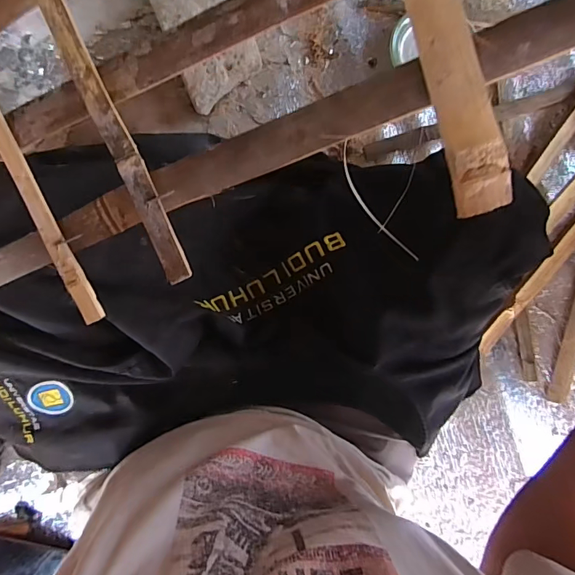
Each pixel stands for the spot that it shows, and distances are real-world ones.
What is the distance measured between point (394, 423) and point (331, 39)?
554mm

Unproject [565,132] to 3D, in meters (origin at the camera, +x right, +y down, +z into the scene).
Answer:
(0.403, -0.229, 0.648)

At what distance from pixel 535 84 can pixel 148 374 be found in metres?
0.696

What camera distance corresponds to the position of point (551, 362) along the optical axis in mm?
672

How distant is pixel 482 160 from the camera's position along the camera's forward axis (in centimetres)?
21.8

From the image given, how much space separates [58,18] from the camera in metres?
0.228

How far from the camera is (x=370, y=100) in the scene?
0.232 meters

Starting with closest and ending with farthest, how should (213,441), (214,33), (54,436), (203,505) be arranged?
(214,33) < (203,505) < (213,441) < (54,436)

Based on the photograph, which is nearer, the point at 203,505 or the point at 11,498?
the point at 203,505

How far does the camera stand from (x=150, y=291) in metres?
0.410

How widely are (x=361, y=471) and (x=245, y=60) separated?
51.9 centimetres

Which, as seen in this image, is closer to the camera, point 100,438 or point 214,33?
point 214,33

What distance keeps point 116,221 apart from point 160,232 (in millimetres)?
35

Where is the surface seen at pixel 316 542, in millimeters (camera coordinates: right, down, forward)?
(16, 156, 272)

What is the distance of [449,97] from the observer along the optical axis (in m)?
0.215

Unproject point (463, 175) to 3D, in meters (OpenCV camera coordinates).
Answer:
(0.088, -0.058, 0.221)

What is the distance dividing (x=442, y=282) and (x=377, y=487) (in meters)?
0.226

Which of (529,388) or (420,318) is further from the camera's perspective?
(529,388)

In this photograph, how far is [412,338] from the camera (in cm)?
46.8

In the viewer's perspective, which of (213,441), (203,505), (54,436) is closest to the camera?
(203,505)

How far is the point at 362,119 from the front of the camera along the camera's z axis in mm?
236

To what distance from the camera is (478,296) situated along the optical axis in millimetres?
477

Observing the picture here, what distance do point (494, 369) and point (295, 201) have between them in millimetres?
385
